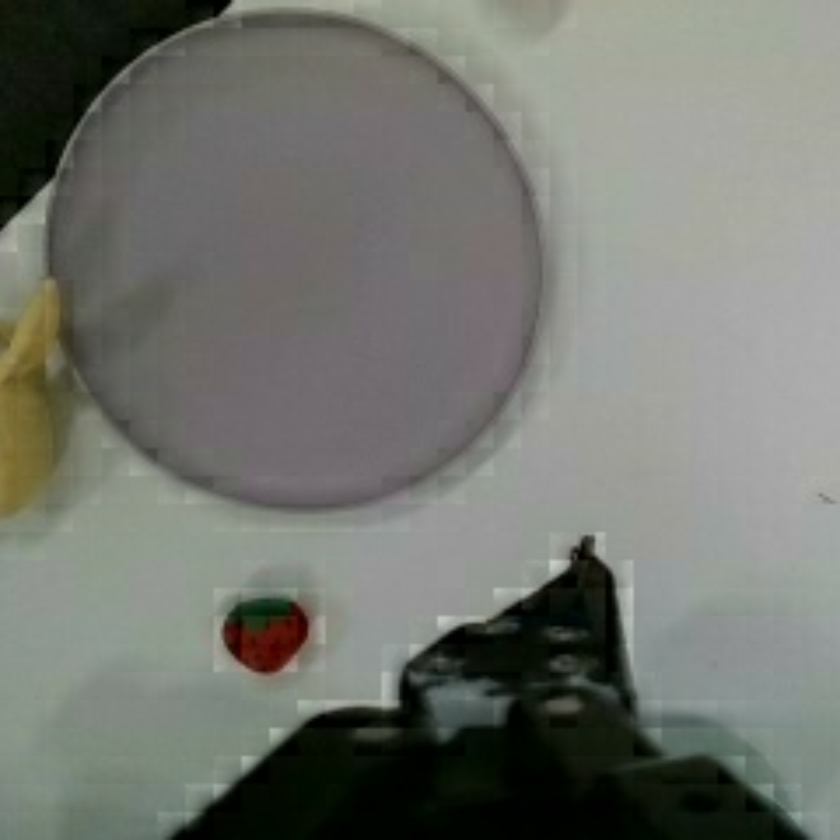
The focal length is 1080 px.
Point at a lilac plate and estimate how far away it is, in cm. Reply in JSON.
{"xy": [295, 260], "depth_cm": 53.5}
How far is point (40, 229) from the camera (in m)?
0.537
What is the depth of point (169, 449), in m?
0.539
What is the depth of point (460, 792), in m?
0.104
